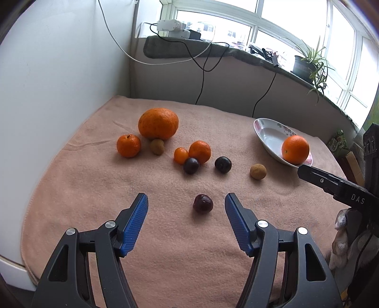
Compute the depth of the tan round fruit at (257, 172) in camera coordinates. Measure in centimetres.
approximately 21.8 cm

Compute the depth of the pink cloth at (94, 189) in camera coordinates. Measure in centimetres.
approximately 16.9 cm

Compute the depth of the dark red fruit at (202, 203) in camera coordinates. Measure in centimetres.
approximately 16.5 cm

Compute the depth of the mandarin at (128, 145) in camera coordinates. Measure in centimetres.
approximately 21.0 cm

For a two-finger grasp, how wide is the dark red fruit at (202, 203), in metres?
approximately 0.025 m

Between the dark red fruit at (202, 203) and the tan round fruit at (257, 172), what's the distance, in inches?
approximately 4.6 in

